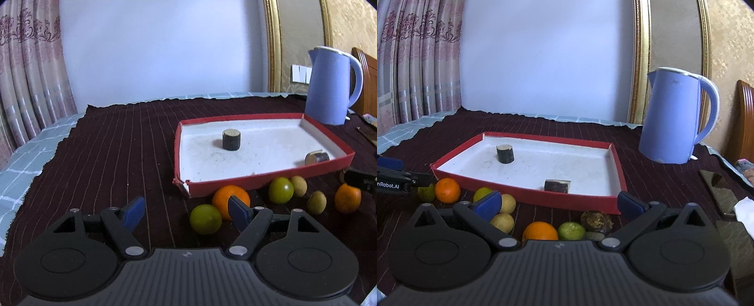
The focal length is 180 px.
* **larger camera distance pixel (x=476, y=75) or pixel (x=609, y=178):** pixel (x=476, y=75)
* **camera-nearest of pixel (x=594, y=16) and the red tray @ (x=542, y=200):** red tray @ (x=542, y=200)
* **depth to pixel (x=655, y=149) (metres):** 0.375
